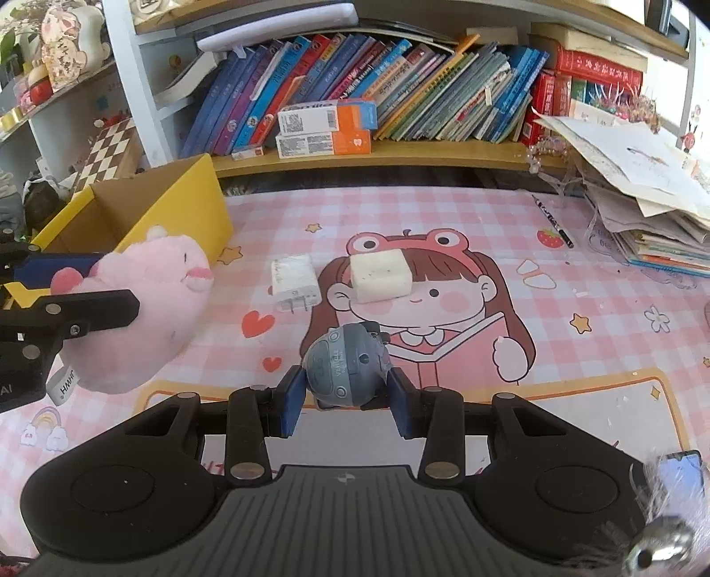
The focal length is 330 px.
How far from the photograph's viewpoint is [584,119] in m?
0.389

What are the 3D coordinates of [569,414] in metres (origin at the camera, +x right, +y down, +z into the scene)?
(0.182, 0.096, 0.209)

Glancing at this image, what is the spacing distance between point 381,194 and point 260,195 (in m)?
0.190

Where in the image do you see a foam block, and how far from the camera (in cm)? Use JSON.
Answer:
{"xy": [380, 275], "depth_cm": 30.1}

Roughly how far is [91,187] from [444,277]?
0.522m

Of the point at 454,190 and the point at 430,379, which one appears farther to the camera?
the point at 454,190

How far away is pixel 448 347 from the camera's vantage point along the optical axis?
27.2cm

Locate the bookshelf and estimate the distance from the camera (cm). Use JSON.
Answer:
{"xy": [399, 153], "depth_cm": 47.1}

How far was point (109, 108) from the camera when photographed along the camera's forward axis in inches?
25.22

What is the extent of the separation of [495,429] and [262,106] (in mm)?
566

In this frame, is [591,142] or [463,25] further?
[463,25]

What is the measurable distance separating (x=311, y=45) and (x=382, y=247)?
0.346 metres

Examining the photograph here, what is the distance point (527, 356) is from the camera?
0.833 ft

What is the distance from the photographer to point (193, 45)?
1.726 ft

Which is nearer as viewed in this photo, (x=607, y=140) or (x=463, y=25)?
(x=607, y=140)

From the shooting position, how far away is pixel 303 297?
31.1 cm

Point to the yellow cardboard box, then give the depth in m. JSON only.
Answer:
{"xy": [186, 199], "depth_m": 0.316}

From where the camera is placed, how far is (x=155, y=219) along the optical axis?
0.267 m

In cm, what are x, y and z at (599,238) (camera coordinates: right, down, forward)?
(35.6, -7.9, 35.4)

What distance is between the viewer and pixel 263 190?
575 mm

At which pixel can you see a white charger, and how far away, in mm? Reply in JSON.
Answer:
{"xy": [294, 282], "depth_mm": 308}
